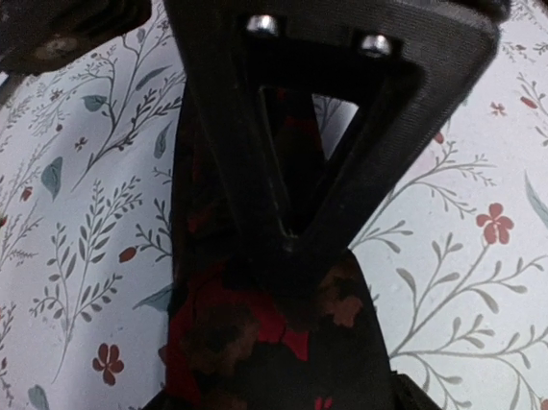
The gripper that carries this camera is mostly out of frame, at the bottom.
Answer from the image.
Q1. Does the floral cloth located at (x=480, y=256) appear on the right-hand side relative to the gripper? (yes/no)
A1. yes

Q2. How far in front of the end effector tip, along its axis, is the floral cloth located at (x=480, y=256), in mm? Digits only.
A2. 34

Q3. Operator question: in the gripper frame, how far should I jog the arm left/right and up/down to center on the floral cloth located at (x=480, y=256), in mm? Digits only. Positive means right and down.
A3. 73, -28

